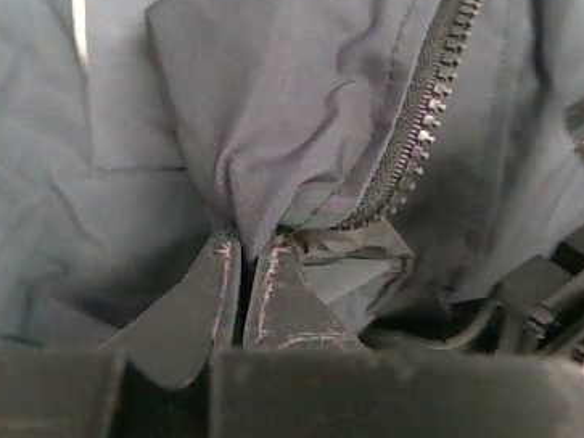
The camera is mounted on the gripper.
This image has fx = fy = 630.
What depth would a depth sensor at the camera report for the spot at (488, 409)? 1.3 inches
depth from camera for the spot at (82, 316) 7.5 inches
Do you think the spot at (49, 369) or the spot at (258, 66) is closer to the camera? The spot at (49, 369)
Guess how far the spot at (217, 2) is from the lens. 6.6 inches
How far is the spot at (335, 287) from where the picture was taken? 6.8 inches
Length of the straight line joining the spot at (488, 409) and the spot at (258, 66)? 5.1 inches
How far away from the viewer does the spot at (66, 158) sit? 7.4 inches
